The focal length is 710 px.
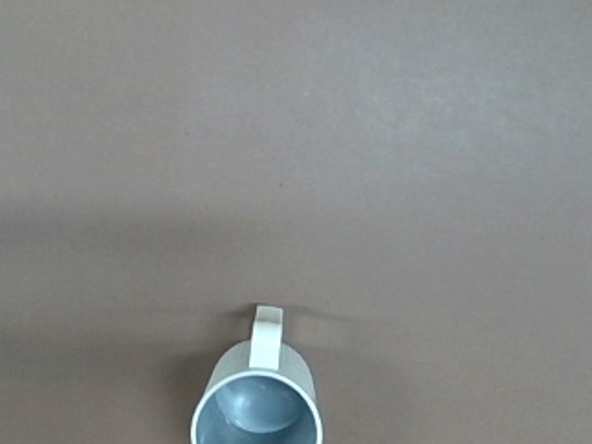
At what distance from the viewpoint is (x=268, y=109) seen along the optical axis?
0.505 metres

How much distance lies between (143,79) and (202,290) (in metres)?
0.155

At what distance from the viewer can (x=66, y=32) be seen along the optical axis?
1.639 ft

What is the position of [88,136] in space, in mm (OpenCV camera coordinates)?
(-147, -60, 506)

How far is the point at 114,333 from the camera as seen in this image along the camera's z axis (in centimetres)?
51.8

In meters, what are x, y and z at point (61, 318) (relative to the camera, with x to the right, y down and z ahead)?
(-0.174, 0.072, 0.517)

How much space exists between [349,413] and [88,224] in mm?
237

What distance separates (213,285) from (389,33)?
0.704 feet

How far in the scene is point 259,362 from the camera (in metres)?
0.432

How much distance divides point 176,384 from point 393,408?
16.3 cm

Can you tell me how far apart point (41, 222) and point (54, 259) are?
0.028 metres

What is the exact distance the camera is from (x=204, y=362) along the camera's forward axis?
520 mm

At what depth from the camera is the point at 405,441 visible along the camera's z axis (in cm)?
52.6

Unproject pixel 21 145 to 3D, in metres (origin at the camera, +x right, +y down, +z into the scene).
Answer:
(-0.197, -0.054, 0.506)

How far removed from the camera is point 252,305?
51.7 cm

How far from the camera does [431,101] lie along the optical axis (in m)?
0.504

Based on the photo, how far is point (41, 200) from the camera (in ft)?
1.672

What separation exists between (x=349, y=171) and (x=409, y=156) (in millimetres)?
44
